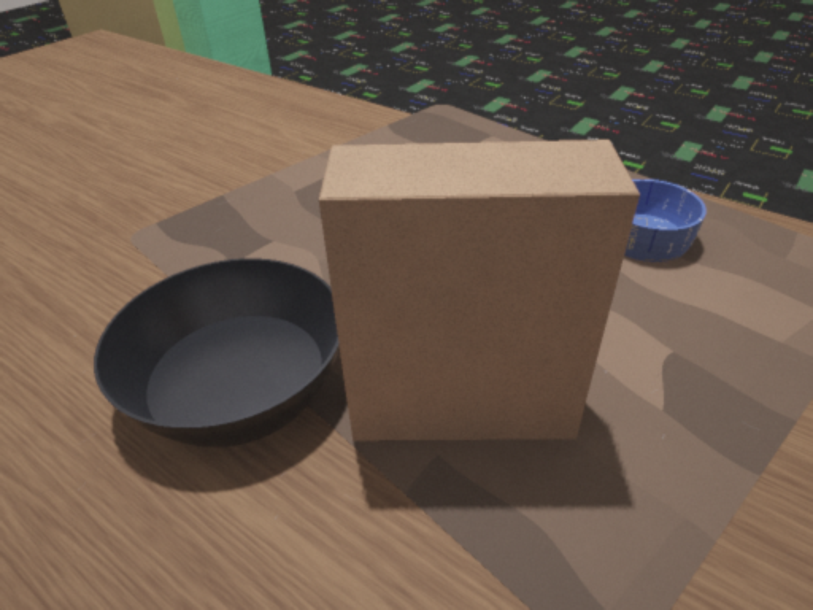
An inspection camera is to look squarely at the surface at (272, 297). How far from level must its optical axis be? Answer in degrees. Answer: 26 degrees
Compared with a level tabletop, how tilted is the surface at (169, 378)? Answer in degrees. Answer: 0 degrees
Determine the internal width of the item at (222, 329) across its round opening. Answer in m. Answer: 0.132 meters
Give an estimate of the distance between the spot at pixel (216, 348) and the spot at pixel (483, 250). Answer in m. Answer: 0.208 meters
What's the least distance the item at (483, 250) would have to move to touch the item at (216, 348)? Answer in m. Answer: 0.006 meters
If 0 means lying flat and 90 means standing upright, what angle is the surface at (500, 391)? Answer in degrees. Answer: 90 degrees
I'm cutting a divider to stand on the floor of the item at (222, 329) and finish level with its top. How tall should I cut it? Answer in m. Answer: 0.036 meters
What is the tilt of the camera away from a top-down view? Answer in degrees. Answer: 49 degrees
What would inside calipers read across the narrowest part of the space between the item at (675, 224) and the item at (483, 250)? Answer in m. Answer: 0.134 meters
